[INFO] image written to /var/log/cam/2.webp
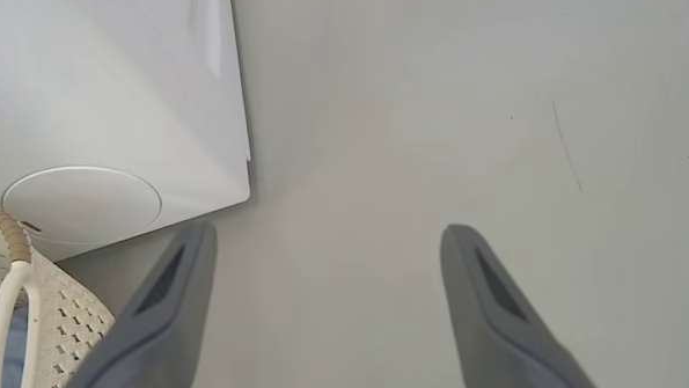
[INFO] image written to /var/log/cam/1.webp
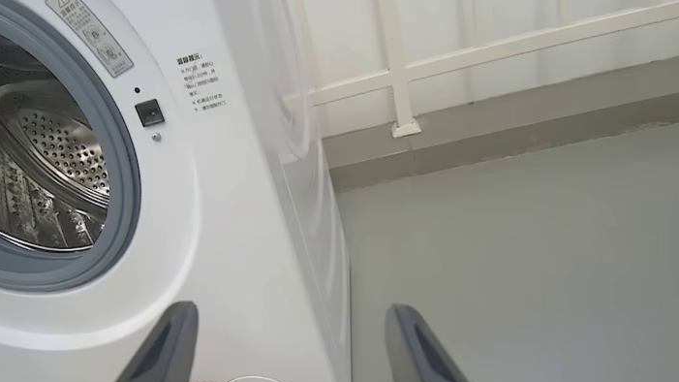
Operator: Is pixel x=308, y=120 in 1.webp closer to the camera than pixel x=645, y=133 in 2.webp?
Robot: No.
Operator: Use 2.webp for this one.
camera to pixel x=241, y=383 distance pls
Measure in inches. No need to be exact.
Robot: Approximately 15 inches.
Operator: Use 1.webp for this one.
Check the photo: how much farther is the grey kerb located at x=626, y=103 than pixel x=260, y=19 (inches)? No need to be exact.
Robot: Approximately 27 inches.
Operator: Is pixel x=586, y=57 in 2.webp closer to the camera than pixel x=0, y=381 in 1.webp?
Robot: Yes.
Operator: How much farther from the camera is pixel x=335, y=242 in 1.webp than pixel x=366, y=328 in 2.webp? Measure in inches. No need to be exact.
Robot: 14 inches.
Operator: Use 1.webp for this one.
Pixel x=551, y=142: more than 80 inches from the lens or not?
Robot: No.
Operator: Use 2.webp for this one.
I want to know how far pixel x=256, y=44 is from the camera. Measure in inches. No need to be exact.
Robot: Approximately 21 inches.
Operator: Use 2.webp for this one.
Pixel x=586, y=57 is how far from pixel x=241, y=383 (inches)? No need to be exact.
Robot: Approximately 14 inches.
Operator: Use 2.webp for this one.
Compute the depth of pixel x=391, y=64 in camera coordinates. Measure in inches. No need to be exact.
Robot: Approximately 19 inches.
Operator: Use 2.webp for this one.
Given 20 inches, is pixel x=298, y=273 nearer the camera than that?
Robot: Yes.
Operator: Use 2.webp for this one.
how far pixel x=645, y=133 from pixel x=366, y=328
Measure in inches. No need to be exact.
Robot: Approximately 9 inches.
